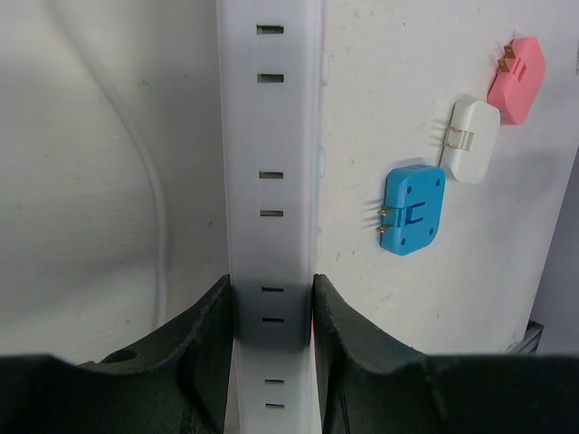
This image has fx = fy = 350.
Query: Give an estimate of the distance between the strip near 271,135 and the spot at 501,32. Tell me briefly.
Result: About 287mm.
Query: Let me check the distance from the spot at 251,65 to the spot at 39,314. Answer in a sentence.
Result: The distance is about 131mm.
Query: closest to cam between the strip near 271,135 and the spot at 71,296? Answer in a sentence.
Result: The strip near 271,135 is in front.
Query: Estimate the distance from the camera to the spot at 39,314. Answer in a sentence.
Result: The spot at 39,314 sits about 143mm away.
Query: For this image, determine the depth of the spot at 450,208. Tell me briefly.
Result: Maybe 318mm.
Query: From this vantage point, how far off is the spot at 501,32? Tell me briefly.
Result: Somewhere near 290mm.
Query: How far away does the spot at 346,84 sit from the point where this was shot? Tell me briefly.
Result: About 206mm from the camera.
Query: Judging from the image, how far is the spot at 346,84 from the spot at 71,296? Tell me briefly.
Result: Straight line: 177mm.
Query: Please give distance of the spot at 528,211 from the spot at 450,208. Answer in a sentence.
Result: It's about 202mm.
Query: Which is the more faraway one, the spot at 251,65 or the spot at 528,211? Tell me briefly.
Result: The spot at 528,211.
